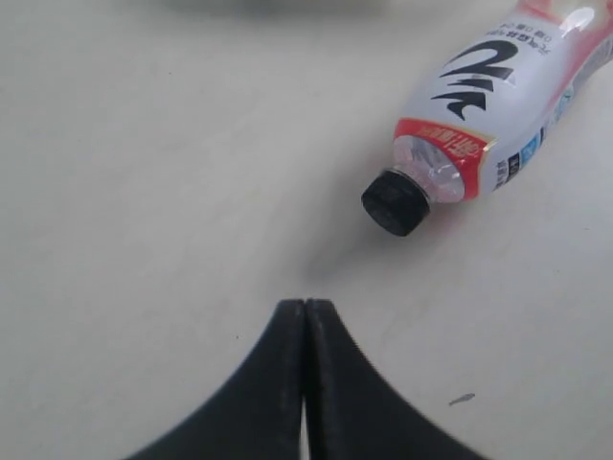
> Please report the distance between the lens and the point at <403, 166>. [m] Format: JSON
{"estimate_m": 0.228}
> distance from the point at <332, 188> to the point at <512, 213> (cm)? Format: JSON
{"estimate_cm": 10.0}
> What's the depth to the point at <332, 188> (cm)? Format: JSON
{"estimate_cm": 27.2}
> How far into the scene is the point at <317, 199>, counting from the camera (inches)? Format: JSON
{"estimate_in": 10.6}
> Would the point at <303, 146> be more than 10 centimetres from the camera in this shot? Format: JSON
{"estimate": true}
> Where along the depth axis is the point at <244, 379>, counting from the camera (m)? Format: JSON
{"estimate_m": 0.080}
